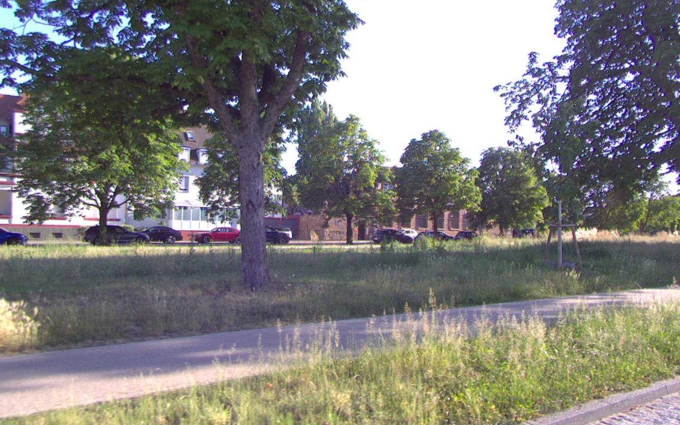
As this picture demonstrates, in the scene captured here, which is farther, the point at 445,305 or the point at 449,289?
the point at 449,289

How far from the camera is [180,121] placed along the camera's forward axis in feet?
42.4

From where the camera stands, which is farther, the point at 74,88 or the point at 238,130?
the point at 74,88

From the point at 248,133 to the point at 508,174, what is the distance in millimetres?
47835

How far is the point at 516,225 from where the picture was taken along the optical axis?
50325 millimetres

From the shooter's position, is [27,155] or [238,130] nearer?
[238,130]

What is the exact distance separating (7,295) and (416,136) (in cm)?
4198

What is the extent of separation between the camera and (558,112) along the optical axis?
49.1ft

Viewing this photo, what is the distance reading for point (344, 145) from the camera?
4167 centimetres

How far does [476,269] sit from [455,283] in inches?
91.3

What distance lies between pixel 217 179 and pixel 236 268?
80.0 ft

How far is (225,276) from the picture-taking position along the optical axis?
8553 millimetres

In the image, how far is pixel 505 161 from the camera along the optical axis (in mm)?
51373

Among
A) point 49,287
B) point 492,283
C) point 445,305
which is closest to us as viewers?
point 49,287

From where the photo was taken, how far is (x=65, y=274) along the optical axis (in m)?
8.64

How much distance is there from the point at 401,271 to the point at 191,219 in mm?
38716

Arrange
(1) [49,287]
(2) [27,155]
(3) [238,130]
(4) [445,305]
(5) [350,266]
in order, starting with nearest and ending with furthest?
(1) [49,287]
(4) [445,305]
(3) [238,130]
(5) [350,266]
(2) [27,155]

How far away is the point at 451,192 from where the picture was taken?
4462cm

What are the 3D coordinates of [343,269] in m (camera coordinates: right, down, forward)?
(0.07, 1.20, 10.36)

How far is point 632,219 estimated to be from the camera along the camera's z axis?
2744 inches

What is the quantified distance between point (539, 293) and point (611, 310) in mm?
3257

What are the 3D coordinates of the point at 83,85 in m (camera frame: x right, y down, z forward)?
(-4.95, -2.35, 8.73)

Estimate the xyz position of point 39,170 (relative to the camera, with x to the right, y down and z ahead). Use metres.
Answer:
(-18.71, -2.50, 27.96)
